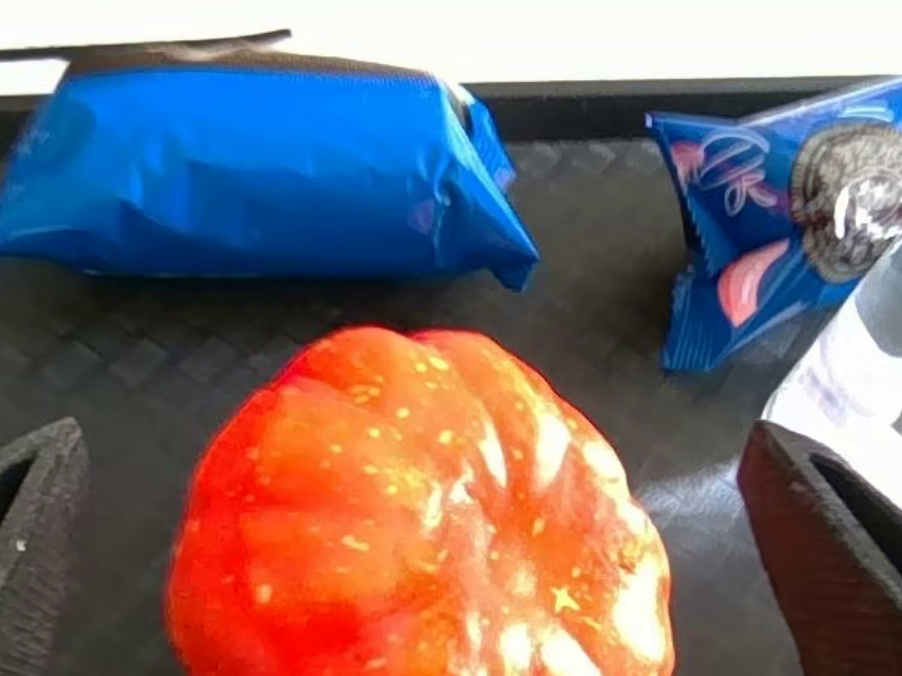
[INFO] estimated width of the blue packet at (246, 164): 47 mm
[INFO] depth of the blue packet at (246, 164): 195 mm
